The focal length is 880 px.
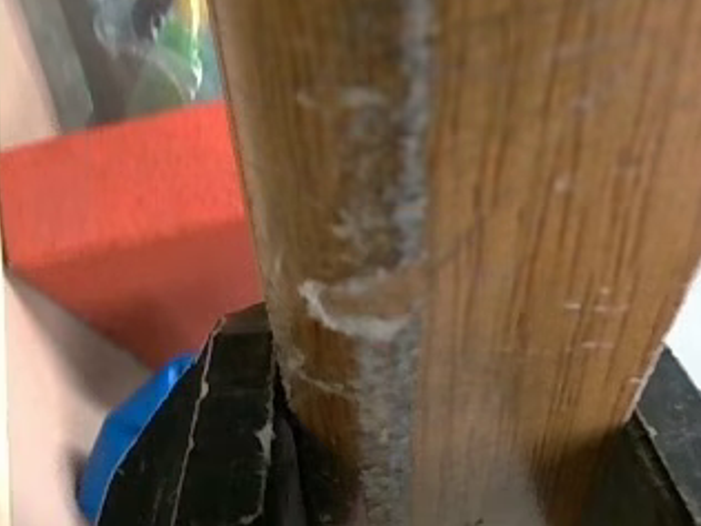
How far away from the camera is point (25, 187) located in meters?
0.280

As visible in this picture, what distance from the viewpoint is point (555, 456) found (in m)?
0.072

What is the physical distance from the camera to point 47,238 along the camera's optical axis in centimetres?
27.4

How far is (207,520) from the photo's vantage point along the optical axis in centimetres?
6.3

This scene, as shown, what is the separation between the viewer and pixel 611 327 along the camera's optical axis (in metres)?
0.061

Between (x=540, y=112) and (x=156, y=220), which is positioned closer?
(x=540, y=112)

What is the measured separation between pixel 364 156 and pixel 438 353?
15 mm

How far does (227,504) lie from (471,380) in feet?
0.066

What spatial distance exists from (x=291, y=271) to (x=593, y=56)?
25 millimetres

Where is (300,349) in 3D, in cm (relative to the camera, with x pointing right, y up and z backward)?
(-0.4, -0.6, -6.4)

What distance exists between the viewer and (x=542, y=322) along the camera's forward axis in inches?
2.40

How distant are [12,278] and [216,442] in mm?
226

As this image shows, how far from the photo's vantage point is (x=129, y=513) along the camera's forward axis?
6.7cm

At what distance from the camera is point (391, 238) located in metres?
0.064

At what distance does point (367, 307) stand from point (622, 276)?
0.018 m

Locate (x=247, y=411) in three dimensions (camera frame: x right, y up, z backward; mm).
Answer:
(-9, -13, -73)

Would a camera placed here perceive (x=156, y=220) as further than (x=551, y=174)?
Yes

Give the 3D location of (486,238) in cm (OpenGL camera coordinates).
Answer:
(1.0, 0.2, -6.3)

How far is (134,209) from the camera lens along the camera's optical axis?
27.7 centimetres

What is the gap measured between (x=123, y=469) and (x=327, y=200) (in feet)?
0.093
